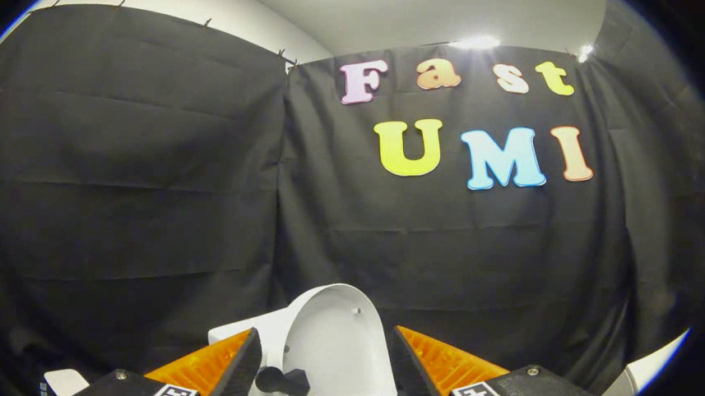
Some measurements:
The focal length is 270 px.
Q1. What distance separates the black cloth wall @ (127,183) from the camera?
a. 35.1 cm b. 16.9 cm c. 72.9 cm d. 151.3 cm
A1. c.

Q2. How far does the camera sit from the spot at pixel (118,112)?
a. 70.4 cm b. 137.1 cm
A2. a.

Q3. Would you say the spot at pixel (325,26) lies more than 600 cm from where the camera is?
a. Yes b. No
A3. b.

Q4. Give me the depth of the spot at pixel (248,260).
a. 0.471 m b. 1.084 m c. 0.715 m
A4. b.

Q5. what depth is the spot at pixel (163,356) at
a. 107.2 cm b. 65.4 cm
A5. b.

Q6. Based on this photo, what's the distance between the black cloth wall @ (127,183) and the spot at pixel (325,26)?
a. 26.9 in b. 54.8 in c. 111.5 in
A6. c.

